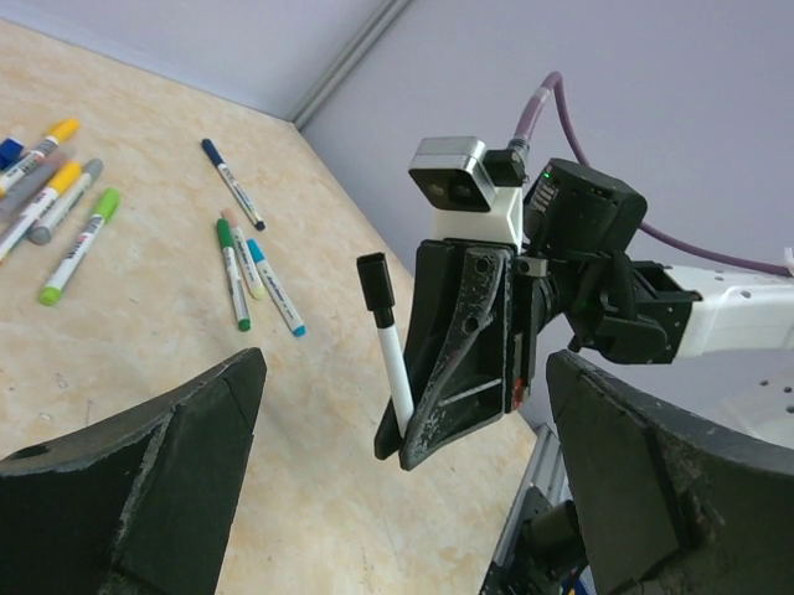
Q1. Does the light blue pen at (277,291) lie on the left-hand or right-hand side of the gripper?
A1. left

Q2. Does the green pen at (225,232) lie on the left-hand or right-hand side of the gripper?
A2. left

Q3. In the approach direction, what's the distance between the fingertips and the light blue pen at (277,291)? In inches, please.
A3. roughly 9.5 inches

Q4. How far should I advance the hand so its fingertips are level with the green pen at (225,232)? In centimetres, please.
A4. roughly 28.6 centimetres

